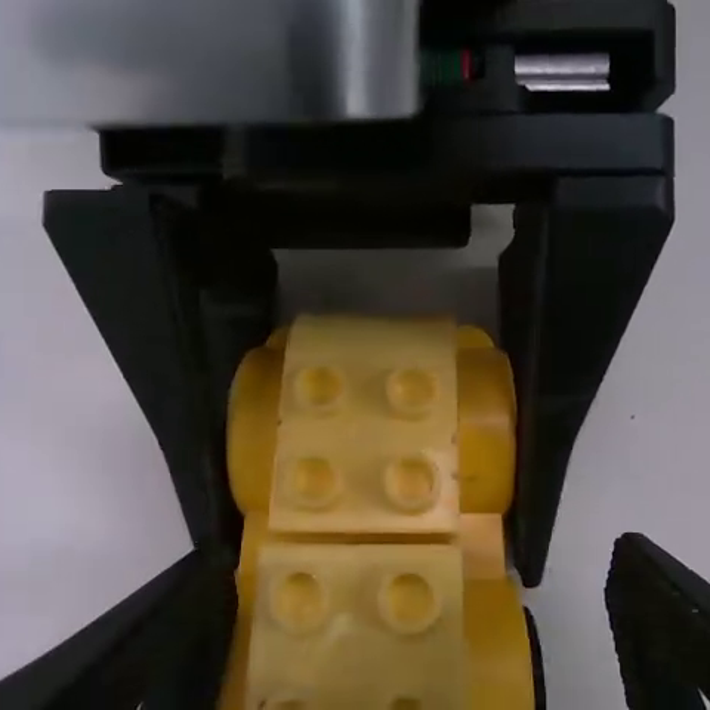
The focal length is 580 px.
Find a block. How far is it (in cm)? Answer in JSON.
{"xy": [355, 621], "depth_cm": 8.1}
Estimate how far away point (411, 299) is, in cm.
15.9
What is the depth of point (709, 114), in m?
0.187
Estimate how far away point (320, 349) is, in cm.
10.5
